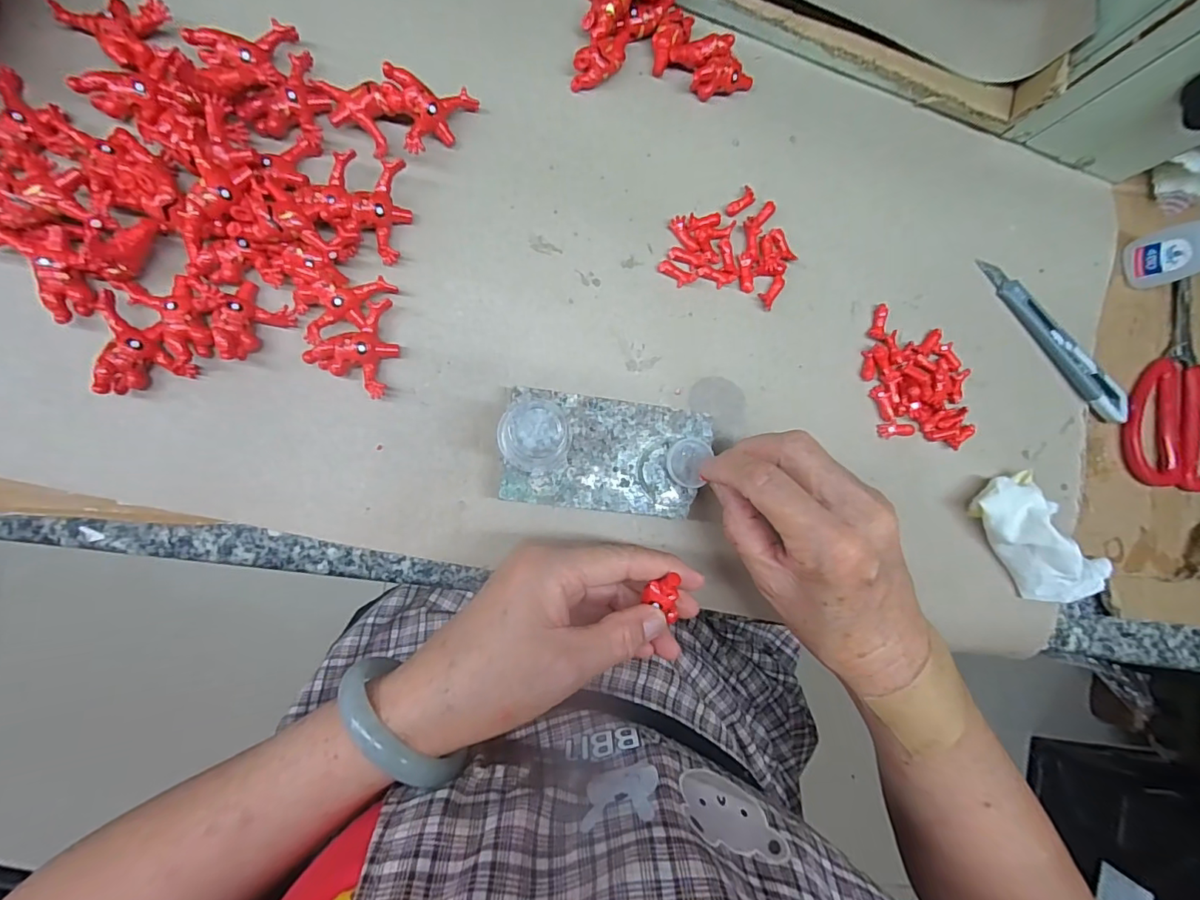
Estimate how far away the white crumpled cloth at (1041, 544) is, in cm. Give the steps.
Opposite edges: (989, 479), (1093, 595)
Actual size ≈ 9.7 cm
Apparent size = sqrt((1093 - 989)^2 + (595 - 479)^2) = 156 px
Focal length ≈ 510 px
Depth = focal length * actual size / apparent size = 510 * 9.7 / 156 = 31.7 cm
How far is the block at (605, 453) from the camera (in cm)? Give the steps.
Opposite edges: (497, 431), (711, 456)
Actual size ≈ 12.0 cm
Apparent size = sqrt((711 - 497)^2 + (456 - 431)^2) = 215 px
Depth = focal length * actual size / apparent size = 510 * 12.0 / 215 = 28.5 cm
